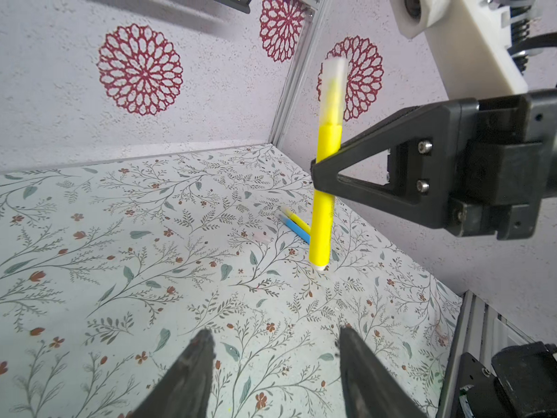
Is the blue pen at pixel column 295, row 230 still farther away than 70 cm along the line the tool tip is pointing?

No.

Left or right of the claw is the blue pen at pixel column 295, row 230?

right

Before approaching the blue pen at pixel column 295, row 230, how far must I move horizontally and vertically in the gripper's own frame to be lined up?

Right 4.3 cm, then down 20.0 cm.

